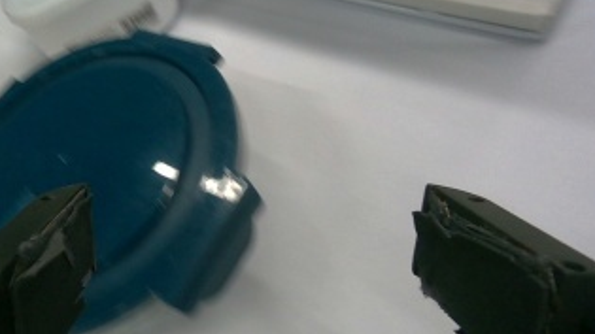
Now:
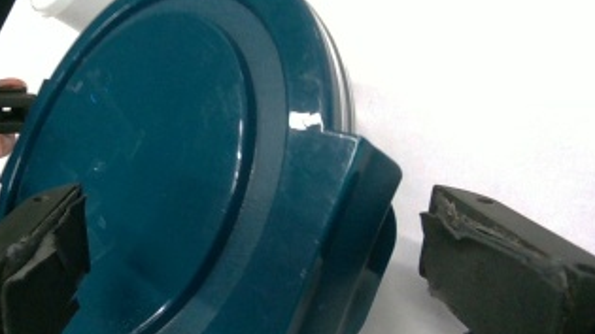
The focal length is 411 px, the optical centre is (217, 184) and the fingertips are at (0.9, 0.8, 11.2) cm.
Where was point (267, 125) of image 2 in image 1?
[196, 160]
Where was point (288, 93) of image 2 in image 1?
[213, 146]
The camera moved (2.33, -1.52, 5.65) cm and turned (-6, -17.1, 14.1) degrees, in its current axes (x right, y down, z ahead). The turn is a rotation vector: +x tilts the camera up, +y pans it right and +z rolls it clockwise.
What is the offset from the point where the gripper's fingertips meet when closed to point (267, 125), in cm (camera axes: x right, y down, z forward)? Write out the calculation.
In image 1: (196, 160)
Lens distortion: small
Without the rotation = (196, 160) rotated by (6, 17.1, -14.1) degrees = (309, 106)
Shift in x = 309 - 267 = 42 px
Pixels from centre = 309 - 217 = 92 px
Depth = (focal length * move right - pixels from centre * move ahead) / shift = (411 * 2.33 - 92 * 5.65) / 42 = (957.63 - 519.8) / 42 = 437.83 / 42 = 10.4 cm
Right of the camera = (x - centre x) * depth / focal length = (267 - 217) * 10.4 / 411 = 1.3 cm
Down from the camera = (y - centre y) * depth / focal length = (125 - 184) * 10.4 / 411 = -1.5 cm
From the fingertips = (right, down, depth) - fingertips = (1.3, -1.5, 10.4) - (0.9, 0.8, 11.2) = (0.4, -2.3, -0.8) cm
Between the fingers? no
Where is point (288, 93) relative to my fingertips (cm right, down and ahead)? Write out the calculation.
In image 1: (213, 146)
Lens distortion: small
Without the rotation = (213, 146) rotated by (6, 17.1, -14.1) degrees = (323, 86)
Shift in x = 323 - 288 = 35 px
Pixels from centre = 323 - 217 = 106 px
Depth = (focal length * move right - pixels from centre * move ahead) / shift = (411 * 2.33 - 106 * 5.65) / 35 = (957.63 - 598.9) / 35 = 358.73 / 35 = 10.2 cm
Right of the camera = (x - centre x) * depth / focal length = (288 - 217) * 10.2 / 411 = 1.8 cm
Down from the camera = (y - centre y) * depth / focal length = (93 - 184) * 10.2 / 411 = -2.3 cm
From the fingertips = (right, down, depth) - fingertips = (1.8, -2.3, 10.2) - (0.9, 0.8, 11.2) = (0.9, -3.1, -1.0) cm
Between the fingers? no
